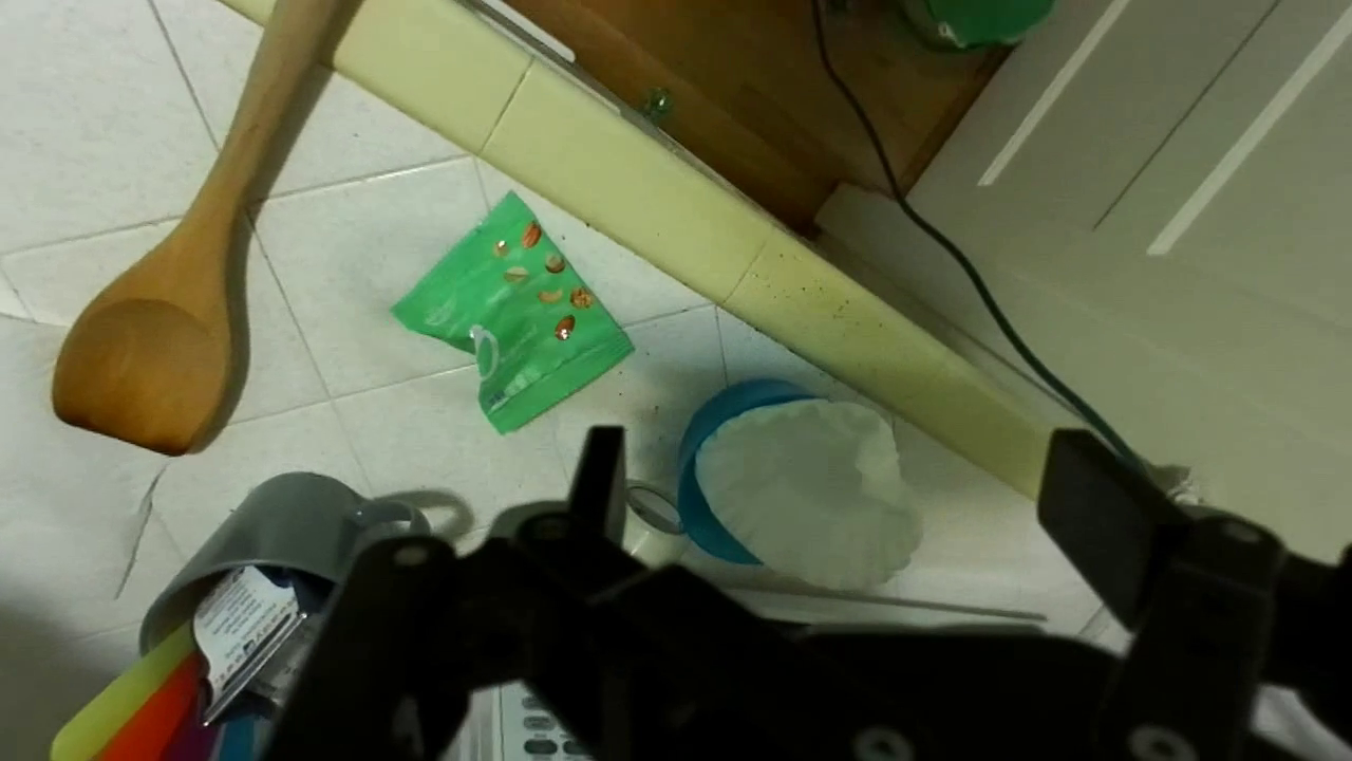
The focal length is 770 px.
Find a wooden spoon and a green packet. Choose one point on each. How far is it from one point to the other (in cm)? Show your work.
Wooden spoon: at (160, 349), depth ≈ 36.4 cm
Green packet: at (518, 318), depth ≈ 39.7 cm
Gap in the image plane ≈ 16.2 cm
Depth gap = 39.7 - 36.4 = 3.3 cm
Distance = sqrt(gap in the image plane^2 + depth gap^2) = sqrt(16.2^2 + 3.3^2) = 16.5 cm
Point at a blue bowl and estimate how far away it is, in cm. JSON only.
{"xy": [693, 507], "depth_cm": 46.3}
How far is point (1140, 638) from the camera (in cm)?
8.8
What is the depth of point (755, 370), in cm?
46.9
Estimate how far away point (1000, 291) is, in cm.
106.7
